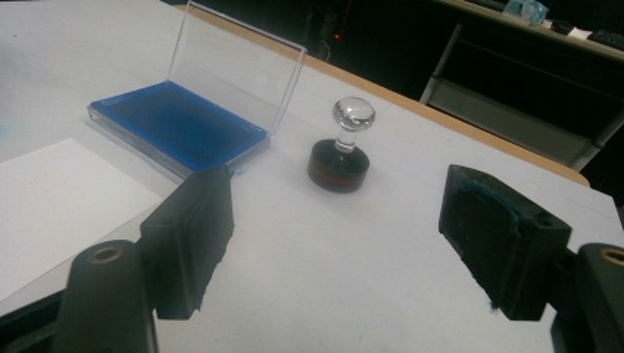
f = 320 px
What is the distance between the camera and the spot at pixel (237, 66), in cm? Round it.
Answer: About 31 cm.
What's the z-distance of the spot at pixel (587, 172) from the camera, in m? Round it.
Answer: I'd say 1.42 m.
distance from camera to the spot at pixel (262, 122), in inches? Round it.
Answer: It's roughly 12 in from the lens.
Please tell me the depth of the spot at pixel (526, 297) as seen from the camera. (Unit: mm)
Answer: The camera is 71 mm from the spot at pixel (526, 297).
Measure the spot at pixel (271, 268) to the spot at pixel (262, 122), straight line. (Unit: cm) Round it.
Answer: Approximately 15 cm.
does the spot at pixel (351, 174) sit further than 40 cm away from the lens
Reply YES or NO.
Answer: NO
